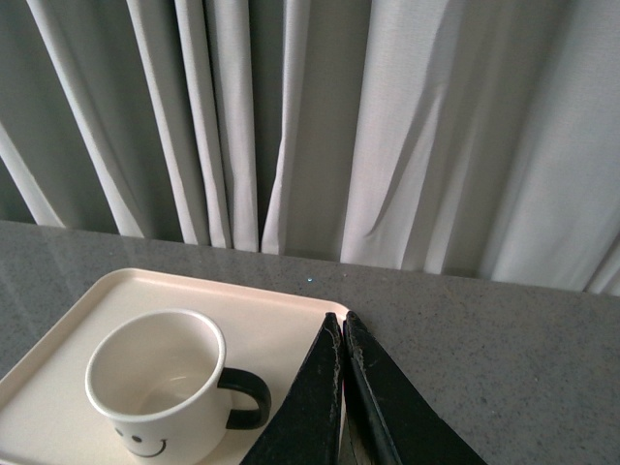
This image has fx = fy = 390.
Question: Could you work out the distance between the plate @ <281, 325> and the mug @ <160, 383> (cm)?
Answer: Roughly 12.8 centimetres

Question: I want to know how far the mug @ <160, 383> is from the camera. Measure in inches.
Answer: Roughly 13.5 inches

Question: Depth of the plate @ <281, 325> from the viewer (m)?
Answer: Roughly 0.407 metres

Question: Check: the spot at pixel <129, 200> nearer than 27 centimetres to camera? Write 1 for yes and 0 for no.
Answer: 0

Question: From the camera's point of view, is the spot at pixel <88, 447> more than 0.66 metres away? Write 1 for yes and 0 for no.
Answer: 0

